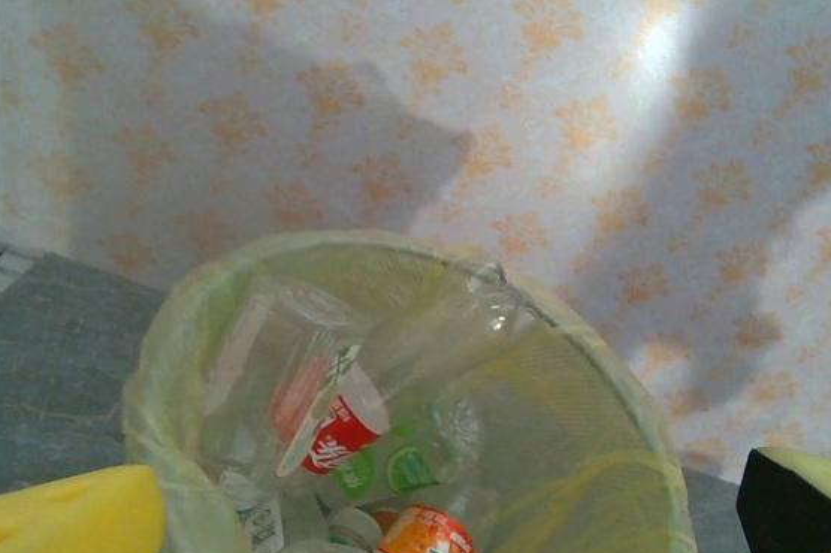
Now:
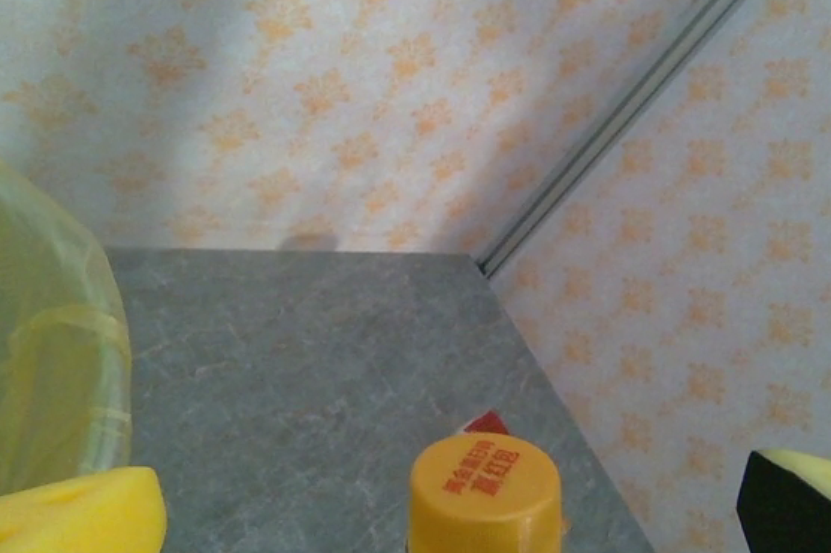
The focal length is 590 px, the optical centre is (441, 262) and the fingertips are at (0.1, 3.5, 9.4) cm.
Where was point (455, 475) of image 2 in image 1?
out of view
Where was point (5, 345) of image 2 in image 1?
[561, 469]
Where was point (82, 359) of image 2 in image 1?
[646, 493]
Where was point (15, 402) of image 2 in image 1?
[554, 512]
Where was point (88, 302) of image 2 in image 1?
[660, 453]
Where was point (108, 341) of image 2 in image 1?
[675, 485]
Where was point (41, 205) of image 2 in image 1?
[628, 378]
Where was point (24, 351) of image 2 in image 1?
[584, 476]
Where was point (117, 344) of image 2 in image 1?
[681, 489]
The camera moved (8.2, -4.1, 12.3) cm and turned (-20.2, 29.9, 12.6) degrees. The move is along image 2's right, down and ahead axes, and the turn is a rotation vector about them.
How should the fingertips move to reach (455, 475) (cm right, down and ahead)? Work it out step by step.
In image 1: out of view, so can't triangulate
Depth by eye ≈ 9.6 cm
Right of the camera = (x − centre x) × depth / focal length = (455 − 441) × 9.6 / 590 = 0.2 cm
Down from the camera = (y − centre y) × depth / focal length = (475 − 262) × 9.6 / 590 = 3.5 cm
Offset = (right, down, depth) − fingertips = (0.2, 3.5, 9.6) − (0.1, 3.5, 9.4) = (0.1, 0.0, 0.2) cm
Is that point where the fingertips would close? yes
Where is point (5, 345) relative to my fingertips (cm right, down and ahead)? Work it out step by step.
In image 1: (561, 469)
Lens distortion: small
Without the rotation = (561, 469) rotated by (20.2, -29.9, -12.6) degrees = (265, 257)
Parallax in x = 265 − 5 = 260 px
Pixels from centre = 265 − 441 = -176 px
Depth = (focal length × move right − pixels from centre × move ahead) / parallax = (590 × 8.2 − (-176) × 12.3) / 260 = (4838 − (-2164.8)) / 260 = 7002.8 / 260 = 26.9 cm
Right of the camera ≈ -20.1 cm
Down from the camera ≈ 3.8 cm
Offset = (right, down, depth) − fingertips = (-20.1, 3.8, 26.9) − (0.1, 3.5, 9.4) = (-20.2, 0.3, 17.5) cm
Is that point where the fingertips would close? no
